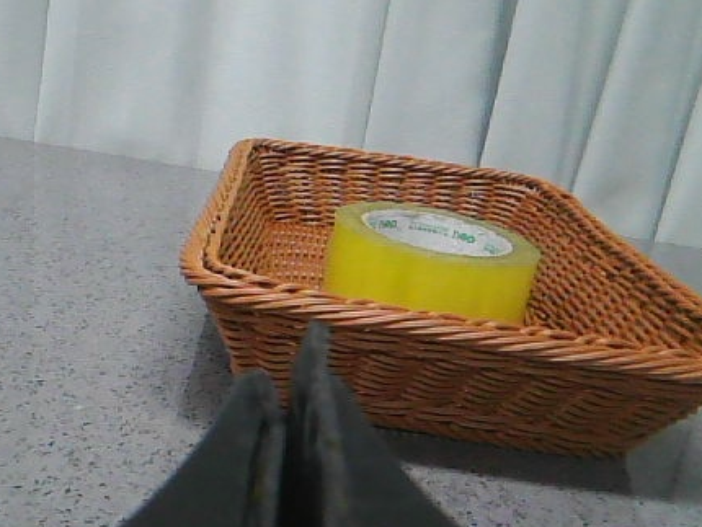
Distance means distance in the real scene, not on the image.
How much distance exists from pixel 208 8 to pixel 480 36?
25.4cm

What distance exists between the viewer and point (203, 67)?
746 mm

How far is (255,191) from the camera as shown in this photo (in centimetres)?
55.7

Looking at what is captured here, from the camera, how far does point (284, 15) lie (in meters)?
0.733

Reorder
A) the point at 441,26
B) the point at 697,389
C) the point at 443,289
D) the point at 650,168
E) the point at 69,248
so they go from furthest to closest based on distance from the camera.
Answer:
the point at 650,168 → the point at 441,26 → the point at 69,248 → the point at 443,289 → the point at 697,389

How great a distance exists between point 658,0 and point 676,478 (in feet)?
1.744

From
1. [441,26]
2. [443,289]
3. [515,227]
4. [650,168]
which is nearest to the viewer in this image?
[443,289]

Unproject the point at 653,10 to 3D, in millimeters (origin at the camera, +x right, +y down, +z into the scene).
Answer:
(276, -232, 754)

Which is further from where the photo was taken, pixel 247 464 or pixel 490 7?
pixel 490 7

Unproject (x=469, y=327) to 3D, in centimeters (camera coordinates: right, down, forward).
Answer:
(4.4, 2.4, 30.2)

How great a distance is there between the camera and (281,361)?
317 mm

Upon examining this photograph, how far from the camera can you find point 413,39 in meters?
0.745

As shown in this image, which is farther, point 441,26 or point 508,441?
point 441,26

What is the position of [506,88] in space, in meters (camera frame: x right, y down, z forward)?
(0.145, -0.164, 0.761)

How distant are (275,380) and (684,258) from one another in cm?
56.4

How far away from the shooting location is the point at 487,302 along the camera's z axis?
0.390 meters

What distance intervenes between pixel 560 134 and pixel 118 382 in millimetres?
562

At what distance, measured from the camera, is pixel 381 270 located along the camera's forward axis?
39.6 centimetres

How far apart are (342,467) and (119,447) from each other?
0.232 m

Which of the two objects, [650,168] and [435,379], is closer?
[435,379]

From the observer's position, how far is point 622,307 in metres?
0.430

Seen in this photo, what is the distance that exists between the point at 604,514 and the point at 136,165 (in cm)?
55.6

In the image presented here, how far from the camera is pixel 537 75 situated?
0.760 metres
